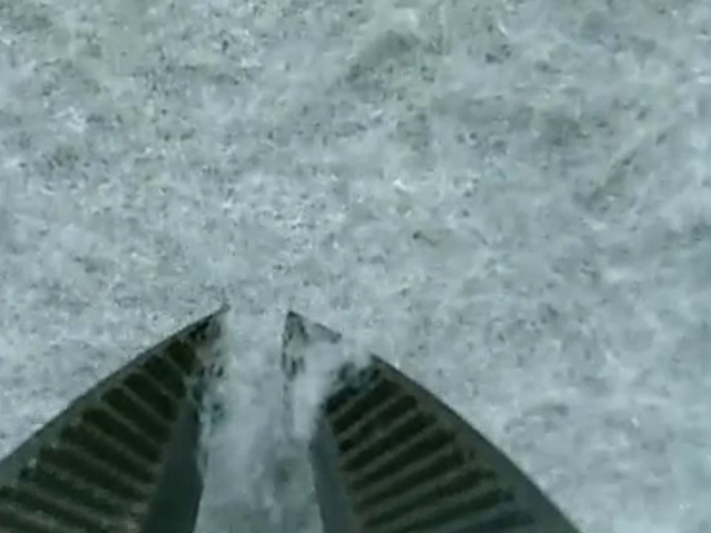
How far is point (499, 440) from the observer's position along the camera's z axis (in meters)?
0.130

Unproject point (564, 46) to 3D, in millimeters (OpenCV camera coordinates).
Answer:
(30, -32, 126)

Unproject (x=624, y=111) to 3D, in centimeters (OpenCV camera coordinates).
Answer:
(3.8, -2.2, 12.7)

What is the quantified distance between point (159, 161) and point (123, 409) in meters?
0.039

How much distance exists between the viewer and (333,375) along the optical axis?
0.389ft

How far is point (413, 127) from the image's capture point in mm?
127

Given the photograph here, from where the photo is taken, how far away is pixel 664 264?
0.128 meters

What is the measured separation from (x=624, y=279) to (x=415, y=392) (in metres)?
0.038

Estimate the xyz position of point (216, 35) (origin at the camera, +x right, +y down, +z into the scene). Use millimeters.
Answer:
(-21, -35, 126)

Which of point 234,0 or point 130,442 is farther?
point 234,0

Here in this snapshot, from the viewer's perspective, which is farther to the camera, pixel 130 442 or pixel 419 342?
pixel 419 342

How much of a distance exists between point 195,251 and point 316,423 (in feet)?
0.105

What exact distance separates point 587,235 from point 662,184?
0.042 feet

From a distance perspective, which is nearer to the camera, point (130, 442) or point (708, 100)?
point (130, 442)

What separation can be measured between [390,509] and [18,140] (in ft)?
0.256

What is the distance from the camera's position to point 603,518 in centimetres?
13.0

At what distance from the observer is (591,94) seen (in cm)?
12.6

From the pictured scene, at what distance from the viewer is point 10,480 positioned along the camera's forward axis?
95 mm

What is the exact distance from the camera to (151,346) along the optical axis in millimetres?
129

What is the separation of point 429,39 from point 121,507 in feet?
0.252

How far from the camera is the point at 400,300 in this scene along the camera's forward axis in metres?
0.129
